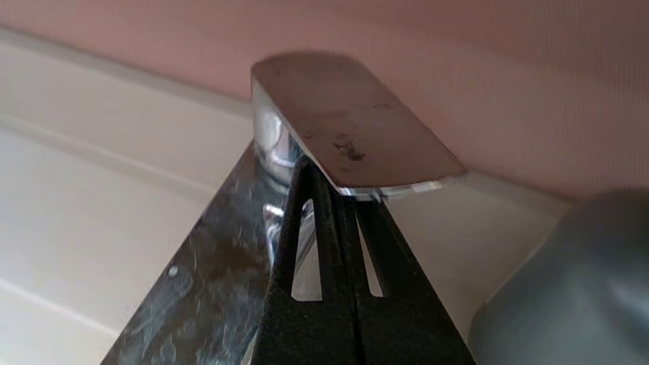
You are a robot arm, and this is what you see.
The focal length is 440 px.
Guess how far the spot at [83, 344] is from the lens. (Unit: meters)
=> It's 0.258 meters away.
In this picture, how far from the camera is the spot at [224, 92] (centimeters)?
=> 25.8 centimeters or so.
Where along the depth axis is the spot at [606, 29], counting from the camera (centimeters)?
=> Roughly 17.0 centimeters.
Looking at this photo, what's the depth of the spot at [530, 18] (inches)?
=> Maybe 6.9 inches.
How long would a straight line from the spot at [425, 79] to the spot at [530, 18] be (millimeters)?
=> It comes to 50 millimeters.
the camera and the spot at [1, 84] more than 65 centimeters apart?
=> no
